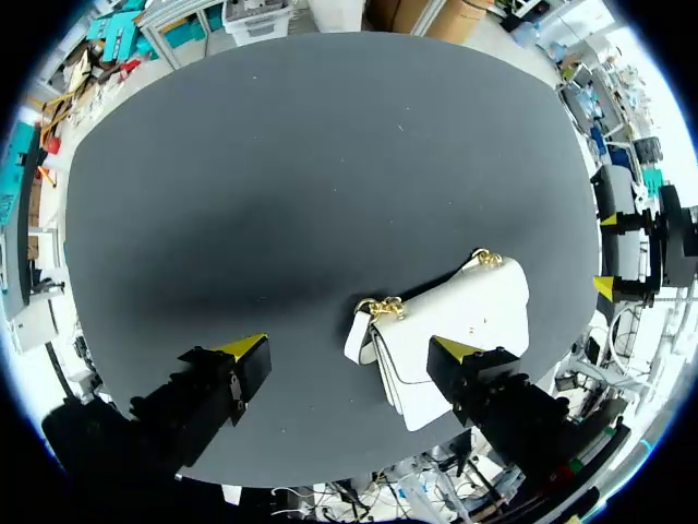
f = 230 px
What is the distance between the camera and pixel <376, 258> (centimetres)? About 24.2 centimetres from the camera.
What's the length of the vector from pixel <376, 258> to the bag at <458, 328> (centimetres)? Roughly 11.1 centimetres.
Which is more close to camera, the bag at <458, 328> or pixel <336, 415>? I'd say the bag at <458, 328>.
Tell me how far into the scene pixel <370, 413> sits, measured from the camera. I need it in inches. Looks like 9.9 inches.
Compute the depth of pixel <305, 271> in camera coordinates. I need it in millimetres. Depth: 230 millimetres.
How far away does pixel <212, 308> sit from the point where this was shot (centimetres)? 21.4 centimetres from the camera.
